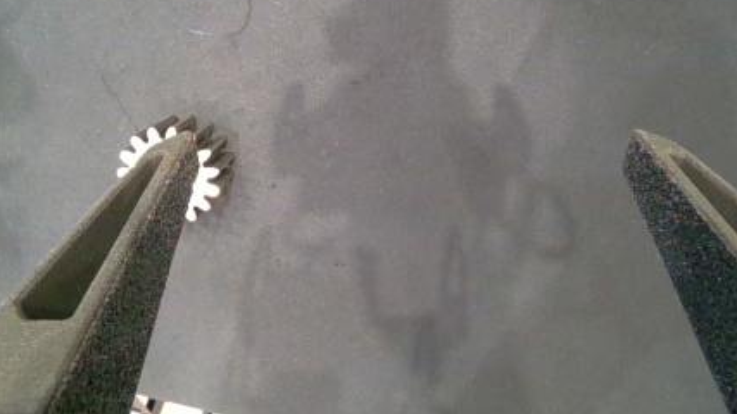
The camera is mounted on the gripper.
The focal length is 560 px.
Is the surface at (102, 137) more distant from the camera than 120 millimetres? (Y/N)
Y
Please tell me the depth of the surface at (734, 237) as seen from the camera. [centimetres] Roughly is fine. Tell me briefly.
In camera coordinates, the surface at (734, 237) has a depth of 9 centimetres.
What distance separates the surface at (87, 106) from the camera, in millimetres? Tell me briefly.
The estimated depth of the surface at (87, 106) from the camera is 291 millimetres.
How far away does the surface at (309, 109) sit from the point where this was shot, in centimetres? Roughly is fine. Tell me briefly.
The surface at (309, 109) is at a depth of 29 centimetres.
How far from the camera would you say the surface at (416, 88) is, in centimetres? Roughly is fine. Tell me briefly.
The distance from the camera to the surface at (416, 88) is 28 centimetres.
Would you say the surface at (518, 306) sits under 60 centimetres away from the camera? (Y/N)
Y
